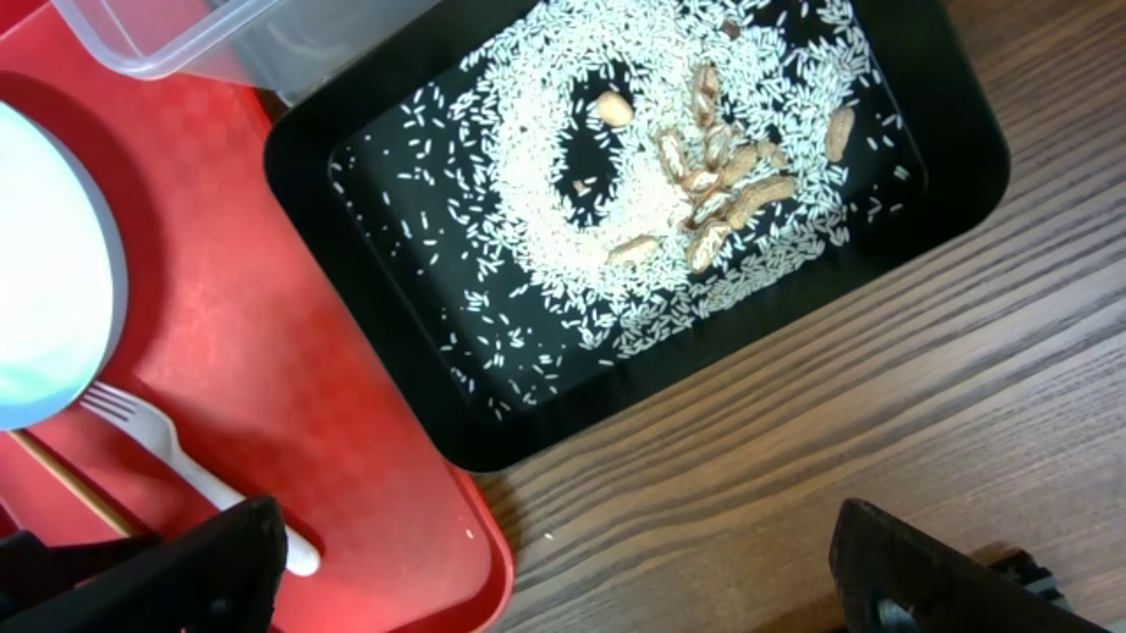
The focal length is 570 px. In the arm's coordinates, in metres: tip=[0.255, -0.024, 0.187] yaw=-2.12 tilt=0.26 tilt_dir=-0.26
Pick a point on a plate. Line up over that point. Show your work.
Plate: at (64, 283)
Going straight down, the gripper lands at: (588, 314)
Gap right in the picture ≈ -0.289 m
Gap up in the picture ≈ 0.010 m
Picture right, in the arm's axes = (cos(yaw), sin(yaw)) = (cos(-2.12), sin(-2.12)) = (-0.522, -0.853)
Picture up, in the arm's axes = (-sin(yaw), cos(yaw)) = (0.853, -0.522)
Move = gap right · picture right + gap up · picture up = -0.289 · (-0.522, -0.853) + 0.010 · (0.853, -0.522) = (0.159, 0.241) m
Goal = tip + move = (0.255, -0.024) + (0.159, 0.241) = (0.414, 0.217) m
Distance to move = √(0.159² + 0.241²) = 0.289 m
Already lined up (within 0.02 m)? 0.289 ≥ 0.02, so no
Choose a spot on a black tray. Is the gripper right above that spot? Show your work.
Black tray: at (959, 155)
Going straight down, the gripper lands at: (588, 314)
Gap right in the picture ≈ 0.156 m
Gap up in the picture ≈ 0.076 m
Picture right, in the arm's axes = (cos(yaw), sin(yaw)) = (cos(-2.12), sin(-2.12)) = (-0.522, -0.853)
Picture up, in the arm's axes = (-sin(yaw), cos(yaw)) = (0.853, -0.522)
Move = gap right · picture right + gap up · picture up = 0.156 · (-0.522, -0.853) + 0.076 · (0.853, -0.522) = (-0.017, -0.173) m
Goal = tip + move = (0.255, -0.024) + (-0.017, -0.173) = (0.238, -0.197) m
Distance to move = √((-0.017)² + (-0.173)²) = 0.174 m
Lined up (within 0.02 m)? 0.174 ≥ 0.02, so no
